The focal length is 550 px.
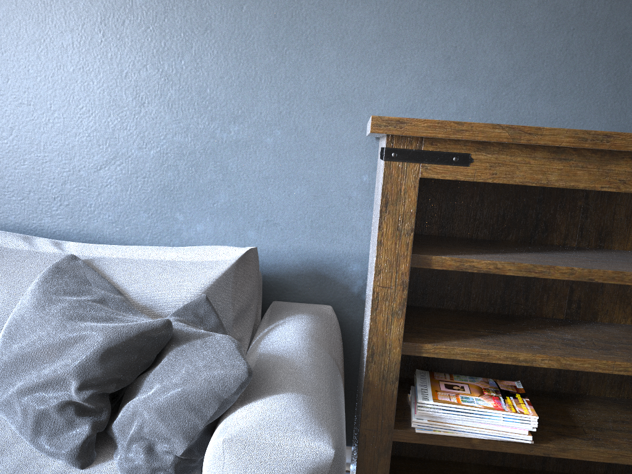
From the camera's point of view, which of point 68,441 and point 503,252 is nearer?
point 68,441

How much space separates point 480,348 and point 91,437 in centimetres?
93

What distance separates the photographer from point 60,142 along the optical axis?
5.82ft

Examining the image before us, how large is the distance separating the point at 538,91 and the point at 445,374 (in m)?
0.89

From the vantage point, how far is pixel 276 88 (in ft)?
5.57

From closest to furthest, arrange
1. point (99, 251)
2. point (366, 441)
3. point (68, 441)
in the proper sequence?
point (68, 441), point (366, 441), point (99, 251)

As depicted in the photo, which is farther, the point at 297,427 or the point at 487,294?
the point at 487,294

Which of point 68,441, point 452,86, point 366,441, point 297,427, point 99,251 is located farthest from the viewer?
point 452,86

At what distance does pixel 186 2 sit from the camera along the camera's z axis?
1.67 m

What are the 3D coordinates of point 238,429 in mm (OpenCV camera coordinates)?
(-140, 331, 987)

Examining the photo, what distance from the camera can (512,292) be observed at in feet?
5.61

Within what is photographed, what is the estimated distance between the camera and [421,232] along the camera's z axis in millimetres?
1697

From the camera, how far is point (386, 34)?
5.40ft

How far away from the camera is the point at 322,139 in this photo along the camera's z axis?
1713 mm

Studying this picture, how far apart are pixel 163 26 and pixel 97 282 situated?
0.82 metres

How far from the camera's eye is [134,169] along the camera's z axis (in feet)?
5.82

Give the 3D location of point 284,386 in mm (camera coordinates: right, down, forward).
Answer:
(-65, 292, 1135)

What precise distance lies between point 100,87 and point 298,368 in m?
1.13

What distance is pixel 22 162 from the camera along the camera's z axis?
70.7 inches

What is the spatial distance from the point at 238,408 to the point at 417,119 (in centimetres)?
73

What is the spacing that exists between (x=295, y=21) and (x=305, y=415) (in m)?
1.18

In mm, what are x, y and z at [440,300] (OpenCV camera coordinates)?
(396, 173, 1732)
